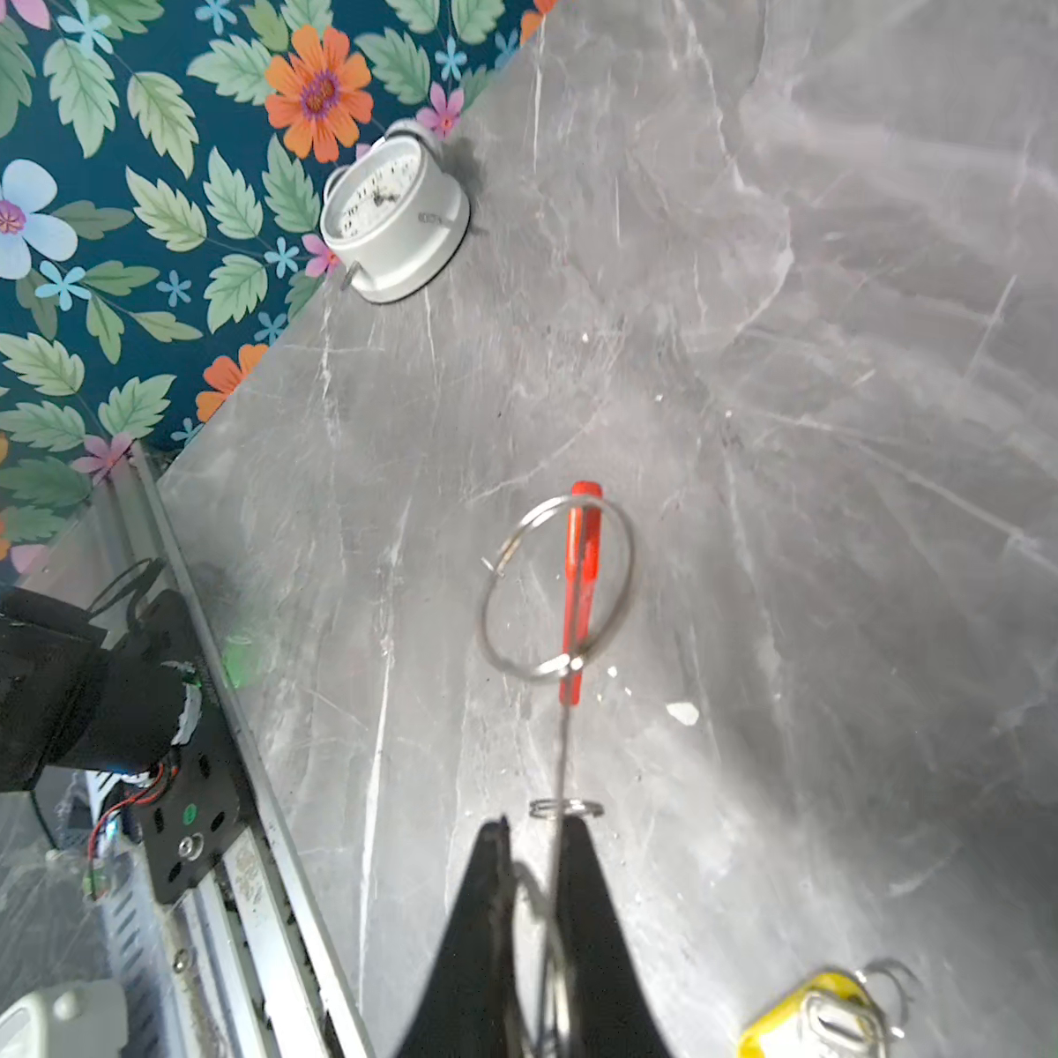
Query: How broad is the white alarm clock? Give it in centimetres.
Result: Approx. 10.3 centimetres.
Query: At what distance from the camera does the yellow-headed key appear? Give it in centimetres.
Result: Approx. 19.3 centimetres.
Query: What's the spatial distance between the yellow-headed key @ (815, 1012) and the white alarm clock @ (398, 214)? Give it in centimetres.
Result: Approx. 46.6 centimetres.
